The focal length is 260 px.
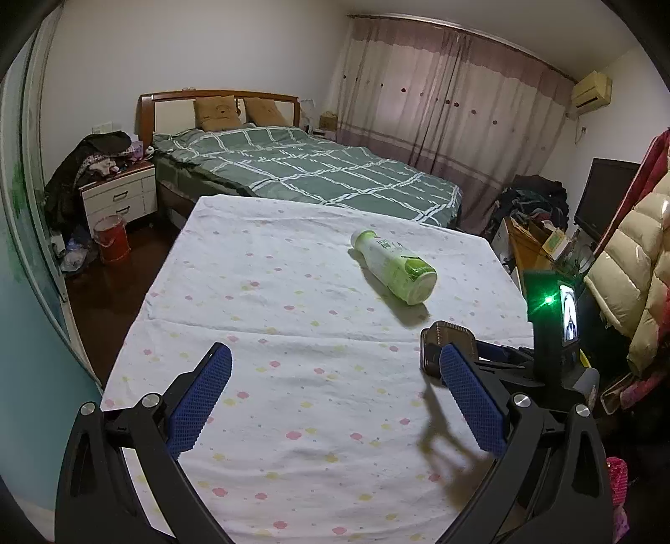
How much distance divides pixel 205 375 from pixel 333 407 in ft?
0.490

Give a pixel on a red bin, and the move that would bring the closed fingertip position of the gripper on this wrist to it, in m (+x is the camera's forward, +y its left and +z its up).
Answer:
[111, 243], offset (1.015, 1.363, 0.237)

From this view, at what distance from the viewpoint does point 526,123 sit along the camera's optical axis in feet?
6.206

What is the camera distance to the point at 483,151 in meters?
2.335

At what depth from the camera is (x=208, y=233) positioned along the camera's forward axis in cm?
36.9

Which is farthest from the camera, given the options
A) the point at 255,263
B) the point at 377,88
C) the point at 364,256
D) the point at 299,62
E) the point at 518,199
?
the point at 377,88

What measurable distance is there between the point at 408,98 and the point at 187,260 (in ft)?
10.707

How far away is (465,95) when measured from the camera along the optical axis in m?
2.137

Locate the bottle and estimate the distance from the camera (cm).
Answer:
(394, 268), 32.6 cm

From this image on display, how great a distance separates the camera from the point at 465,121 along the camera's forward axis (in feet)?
7.513

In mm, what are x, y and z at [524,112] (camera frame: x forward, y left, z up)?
(1844, -2159, 1847)

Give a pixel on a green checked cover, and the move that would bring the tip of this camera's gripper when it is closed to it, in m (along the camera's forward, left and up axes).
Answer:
[314,172], offset (1.282, 0.104, 0.637)

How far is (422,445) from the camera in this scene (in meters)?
0.182

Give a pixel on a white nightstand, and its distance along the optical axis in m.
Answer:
[119,197], 1.228 m

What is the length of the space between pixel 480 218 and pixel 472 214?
0.377ft

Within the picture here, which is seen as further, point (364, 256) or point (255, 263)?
point (364, 256)

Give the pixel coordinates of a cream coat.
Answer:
(628, 260)

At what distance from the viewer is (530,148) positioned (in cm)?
202.6

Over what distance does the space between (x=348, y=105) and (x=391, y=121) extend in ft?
2.102

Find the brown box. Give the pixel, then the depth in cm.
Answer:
(444, 335), 26.2 cm

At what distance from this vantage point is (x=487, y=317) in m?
0.348

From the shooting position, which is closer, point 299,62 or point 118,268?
point 118,268

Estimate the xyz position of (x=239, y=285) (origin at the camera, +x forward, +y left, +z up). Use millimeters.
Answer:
(298, 113, -12)
